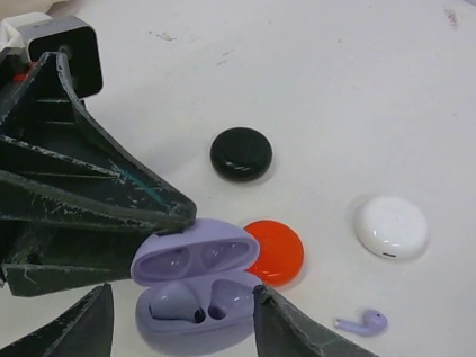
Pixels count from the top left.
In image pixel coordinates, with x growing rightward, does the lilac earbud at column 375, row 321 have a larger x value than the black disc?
yes
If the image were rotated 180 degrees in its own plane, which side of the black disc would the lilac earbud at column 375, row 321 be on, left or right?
left
